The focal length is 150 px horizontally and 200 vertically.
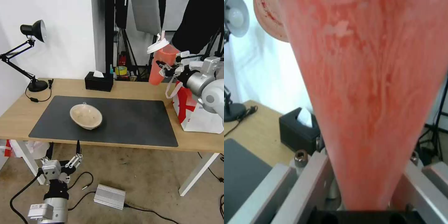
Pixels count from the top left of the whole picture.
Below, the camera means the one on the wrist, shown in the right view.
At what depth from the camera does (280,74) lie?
814 mm

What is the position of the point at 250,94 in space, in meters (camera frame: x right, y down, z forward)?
(-0.587, -0.089, 1.017)

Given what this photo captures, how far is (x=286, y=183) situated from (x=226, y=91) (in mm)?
943

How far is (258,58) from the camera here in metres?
0.877

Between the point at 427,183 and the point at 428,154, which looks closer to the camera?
the point at 427,183

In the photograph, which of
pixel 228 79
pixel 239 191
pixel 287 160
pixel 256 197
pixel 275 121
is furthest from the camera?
pixel 228 79

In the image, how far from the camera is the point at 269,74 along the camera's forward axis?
2.824 ft

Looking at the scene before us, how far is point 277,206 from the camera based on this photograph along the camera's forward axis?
69 mm

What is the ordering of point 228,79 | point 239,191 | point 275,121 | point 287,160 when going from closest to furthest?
1. point 239,191
2. point 287,160
3. point 275,121
4. point 228,79

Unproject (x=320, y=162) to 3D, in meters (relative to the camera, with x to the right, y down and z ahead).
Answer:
(-0.009, 0.021, 0.083)

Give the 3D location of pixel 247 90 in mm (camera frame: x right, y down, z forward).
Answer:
(-609, -112, 1021)

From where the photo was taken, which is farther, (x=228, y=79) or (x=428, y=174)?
(x=228, y=79)

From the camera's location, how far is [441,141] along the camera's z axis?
227.0 centimetres

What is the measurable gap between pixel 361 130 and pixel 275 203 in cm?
4.7

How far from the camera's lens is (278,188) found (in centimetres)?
7.0

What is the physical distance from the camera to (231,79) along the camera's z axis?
3.408ft

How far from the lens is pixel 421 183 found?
7.1 cm

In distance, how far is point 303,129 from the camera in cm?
60.2

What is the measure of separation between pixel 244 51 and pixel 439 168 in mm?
1099

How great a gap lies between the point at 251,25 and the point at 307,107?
0.489 meters

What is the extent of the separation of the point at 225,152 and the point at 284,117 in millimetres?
264

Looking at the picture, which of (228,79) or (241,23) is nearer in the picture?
(241,23)

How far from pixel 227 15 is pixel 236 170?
464 millimetres
